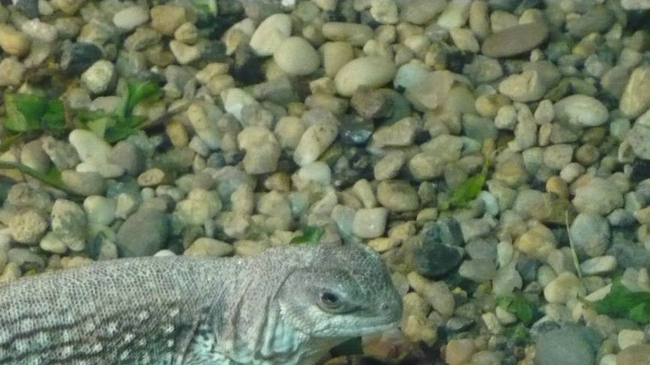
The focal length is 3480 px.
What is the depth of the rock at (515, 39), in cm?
103.9
